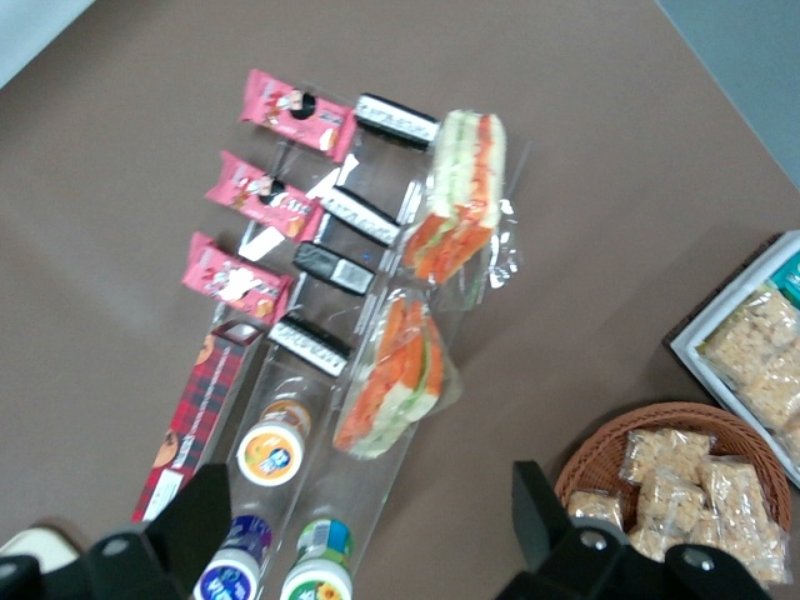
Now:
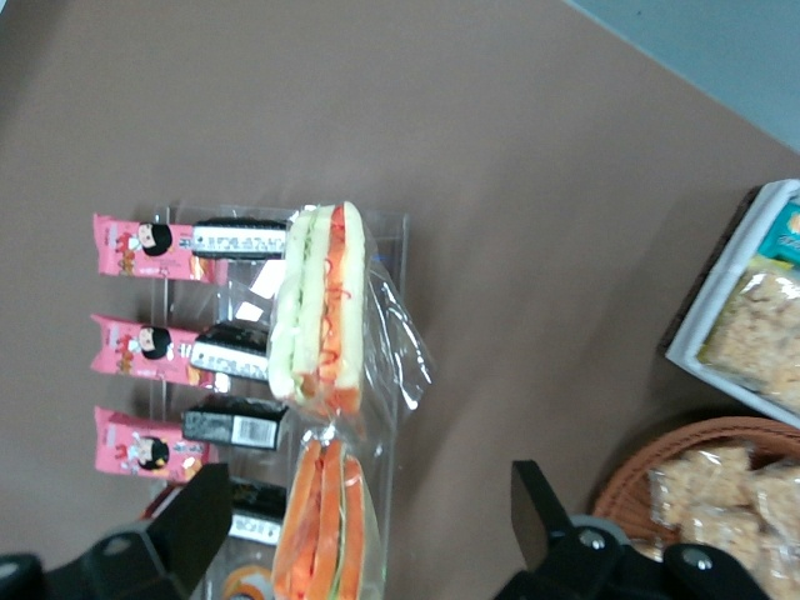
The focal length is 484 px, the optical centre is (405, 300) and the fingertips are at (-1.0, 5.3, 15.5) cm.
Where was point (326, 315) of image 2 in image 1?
[475, 179]
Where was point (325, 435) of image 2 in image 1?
[408, 296]
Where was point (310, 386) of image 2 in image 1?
[460, 219]
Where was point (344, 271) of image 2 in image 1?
[490, 157]
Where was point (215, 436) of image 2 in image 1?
[319, 270]
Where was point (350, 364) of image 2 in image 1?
[493, 212]
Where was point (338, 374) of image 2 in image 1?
[483, 216]
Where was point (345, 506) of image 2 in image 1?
[427, 341]
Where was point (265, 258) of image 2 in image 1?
[409, 139]
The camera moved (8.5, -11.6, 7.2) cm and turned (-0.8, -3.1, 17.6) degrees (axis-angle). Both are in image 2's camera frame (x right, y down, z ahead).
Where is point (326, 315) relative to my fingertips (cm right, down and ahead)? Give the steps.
Match in image 1: (475, 179)
Lens distortion: small
With the camera's turn undone = (475, 179) rotated by (0.8, 3.1, -17.6) degrees = (460, 151)
Parallax in y = 151 - 315 = -164 px
Pixels from centre = 151 - 300 = -149 px
Depth = (focal length × move down - pixels from centre × move ahead) / parallax = (484 × (-11.6) - (-149) × 7.2) / (-164) = (-5614.4 - (-1072.8)) / (-164) = -4541.6 / (-164) = 27.7 cm
Right of the camera = (x - centre x) × depth / focal length = (326 - 405) × 27.7 / 484 = -4.5 cm
Down from the camera = (y - centre y) × depth / focal length = (315 - 300) × 27.7 / 484 = 0.9 cm
From the fingertips = (right, down, depth) - fingertips = (-4.5, 0.9, 27.7) - (-1.0, 5.3, 15.5) = (-3.5, -4.4, 12.2) cm
Would closing now pinch that exact spot? no
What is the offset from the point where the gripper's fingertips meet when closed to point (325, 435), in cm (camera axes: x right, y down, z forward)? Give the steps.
Match in image 1: (408, 296)
Lens distortion: small
With the camera's turn undone = (408, 296) rotated by (0.8, 3.1, -17.6) degrees = (431, 285)
Parallax in y = 285 - 435 = -150 px
Pixels from centre = 285 - 300 = -15 px
Depth = (focal length × move down - pixels from centre × move ahead) / parallax = (484 × (-11.6) - (-15) × 7.2) / (-150) = (-5614.4 - (-108)) / (-150) = -5506.4 / (-150) = 36.7 cm
Right of the camera = (x - centre x) × depth / focal length = (325 - 405) × 36.7 / 484 = -6.1 cm
Down from the camera = (y - centre y) × depth / focal length = (435 - 300) × 36.7 / 484 = 10.2 cm
From the fingertips = (right, down, depth) - fingertips = (-6.1, 10.2, 36.7) - (-1.0, 5.3, 15.5) = (-5.1, 4.9, 21.2) cm
Would closing now pinch that exact spot? no
